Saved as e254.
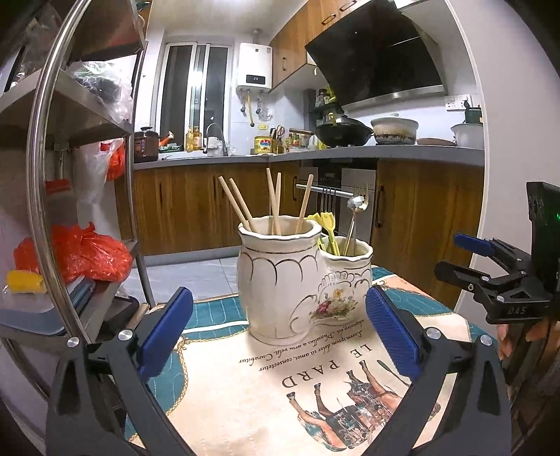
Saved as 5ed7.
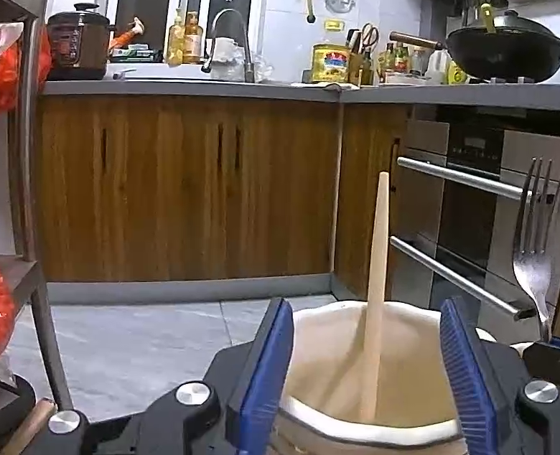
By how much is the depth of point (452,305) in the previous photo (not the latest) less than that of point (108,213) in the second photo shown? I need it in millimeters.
1020 millimeters
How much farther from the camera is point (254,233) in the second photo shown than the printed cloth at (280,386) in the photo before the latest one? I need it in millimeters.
1441 millimeters
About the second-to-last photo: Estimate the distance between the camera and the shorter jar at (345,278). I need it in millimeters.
232 millimeters
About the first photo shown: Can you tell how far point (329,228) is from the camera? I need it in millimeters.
274 millimeters
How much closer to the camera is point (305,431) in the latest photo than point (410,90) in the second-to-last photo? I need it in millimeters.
774 millimeters
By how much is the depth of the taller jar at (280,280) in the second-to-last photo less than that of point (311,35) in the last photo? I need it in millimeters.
1799 millimeters
